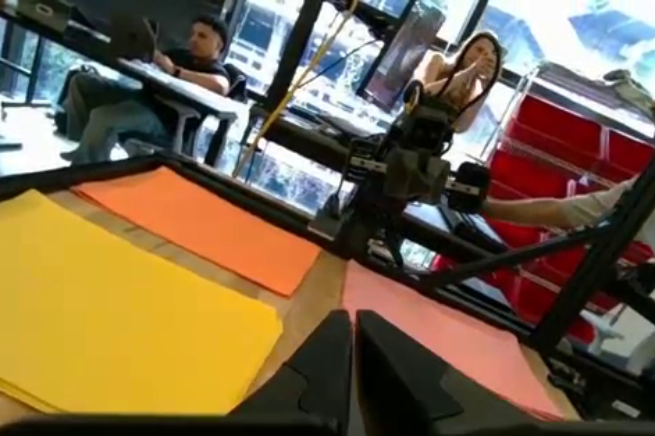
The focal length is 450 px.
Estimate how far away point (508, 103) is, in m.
3.090
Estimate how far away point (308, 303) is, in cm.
57.5
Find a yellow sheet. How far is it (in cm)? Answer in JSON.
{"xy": [10, 292], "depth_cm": 36.1}
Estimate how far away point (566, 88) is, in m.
2.950
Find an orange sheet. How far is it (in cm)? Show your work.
Pixel: (167, 206)
Opposite edges: (117, 179), (304, 275)
Size in the image = sqrt((304 - 117)^2 + (275 - 179)^2) = 210 px
Actual size ≈ 31.6 cm
Distance = focal length * actual size / size in the image = 450 * 31.6 / 210 = 67.7 cm
